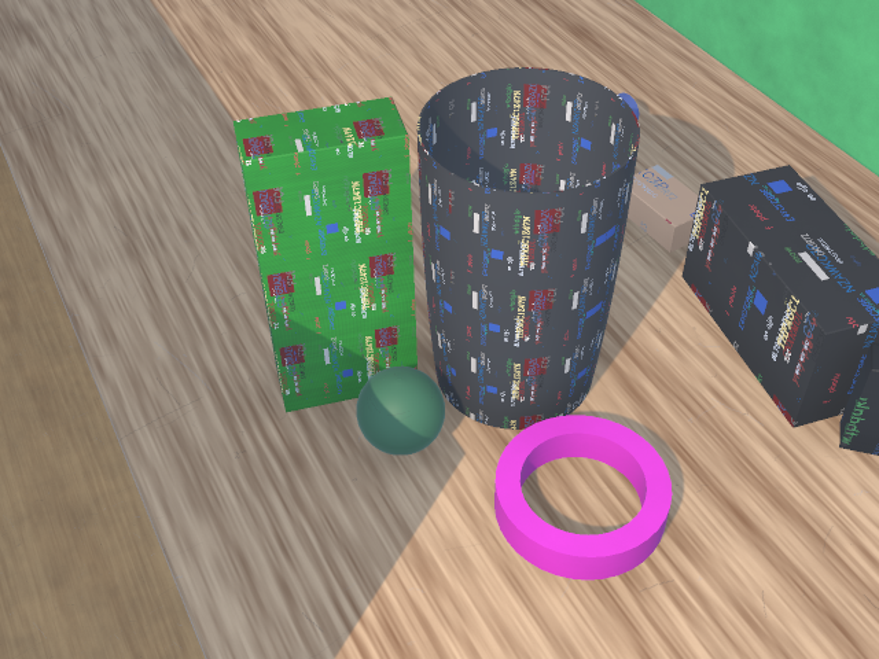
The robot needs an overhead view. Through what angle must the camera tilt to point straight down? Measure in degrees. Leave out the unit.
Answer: 45
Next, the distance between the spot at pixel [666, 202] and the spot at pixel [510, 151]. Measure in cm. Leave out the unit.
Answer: 19.6
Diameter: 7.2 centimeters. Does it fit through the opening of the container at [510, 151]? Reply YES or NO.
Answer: YES
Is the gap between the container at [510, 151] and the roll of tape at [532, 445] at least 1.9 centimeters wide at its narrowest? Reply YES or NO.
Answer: NO
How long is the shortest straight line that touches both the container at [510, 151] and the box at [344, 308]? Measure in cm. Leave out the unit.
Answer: 0.6
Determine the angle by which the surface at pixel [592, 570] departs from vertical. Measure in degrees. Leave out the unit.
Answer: 0
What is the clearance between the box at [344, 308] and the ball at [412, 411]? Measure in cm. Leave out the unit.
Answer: 1.4
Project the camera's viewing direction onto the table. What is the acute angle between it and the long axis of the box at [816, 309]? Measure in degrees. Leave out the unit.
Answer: 17
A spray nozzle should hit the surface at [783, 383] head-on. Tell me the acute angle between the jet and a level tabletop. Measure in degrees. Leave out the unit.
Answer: 0
